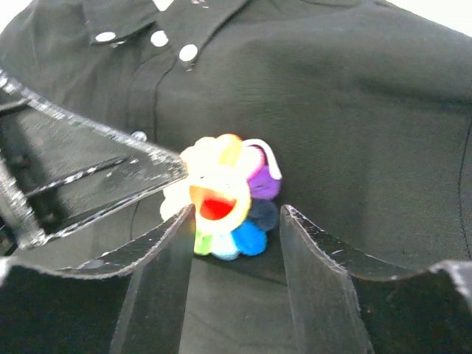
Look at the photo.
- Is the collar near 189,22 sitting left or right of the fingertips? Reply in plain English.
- Measured against the claw, the collar near 189,22 lies left.
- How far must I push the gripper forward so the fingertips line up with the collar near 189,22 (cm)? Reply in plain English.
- The gripper's remaining advance to be level with the collar near 189,22 is 12.6 cm.
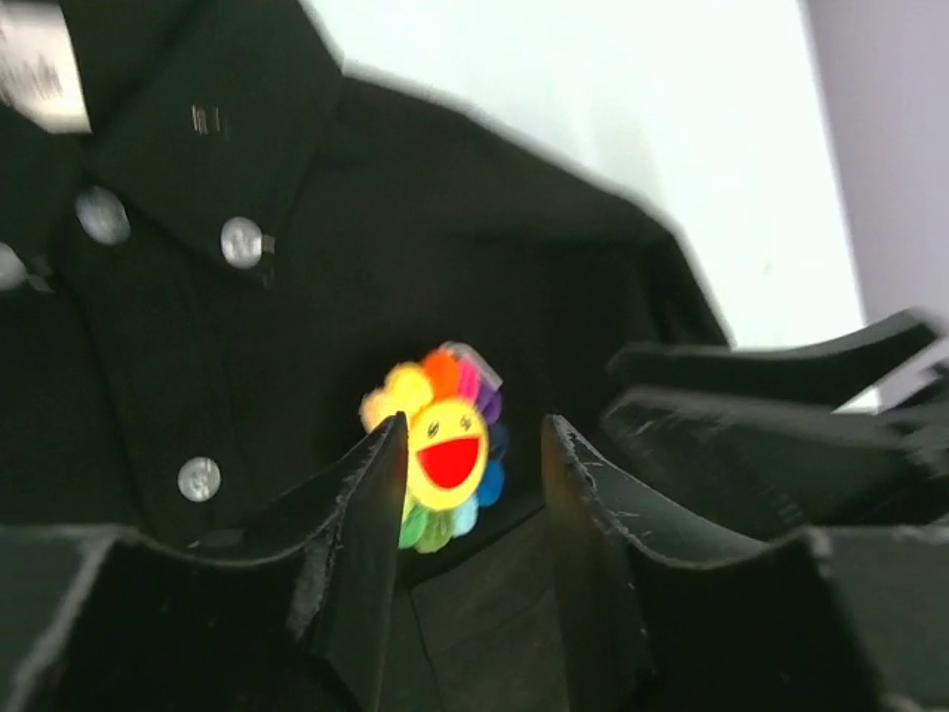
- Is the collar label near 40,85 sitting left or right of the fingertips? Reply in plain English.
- Measured against the claw, the collar label near 40,85 lies left.
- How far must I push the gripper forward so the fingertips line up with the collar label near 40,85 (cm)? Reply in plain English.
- The gripper's remaining advance to be level with the collar label near 40,85 is 6.4 cm.
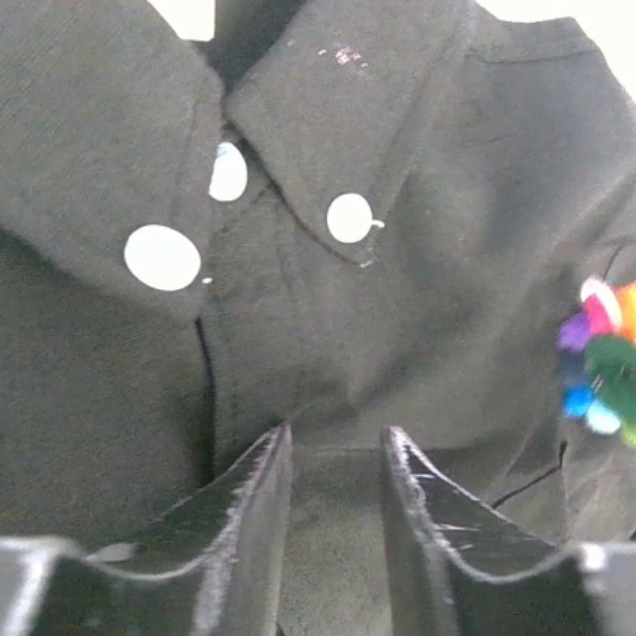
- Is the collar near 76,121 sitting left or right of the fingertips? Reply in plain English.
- Measured against the claw, the collar near 76,121 lies left.
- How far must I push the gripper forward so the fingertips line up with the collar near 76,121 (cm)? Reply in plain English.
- The gripper's remaining advance to be level with the collar near 76,121 is 1.1 cm.
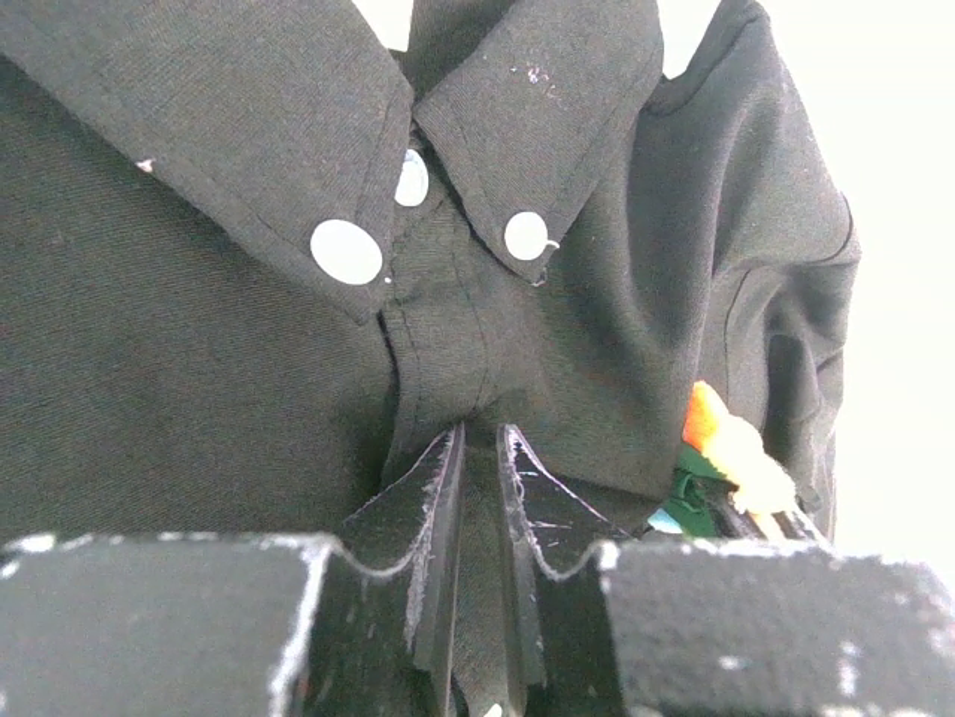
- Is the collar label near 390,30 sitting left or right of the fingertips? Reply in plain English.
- Measured against the claw, the collar label near 390,30 lies left.
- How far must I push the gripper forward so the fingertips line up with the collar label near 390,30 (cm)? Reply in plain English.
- The gripper's remaining advance to be level with the collar label near 390,30 is 4.6 cm.
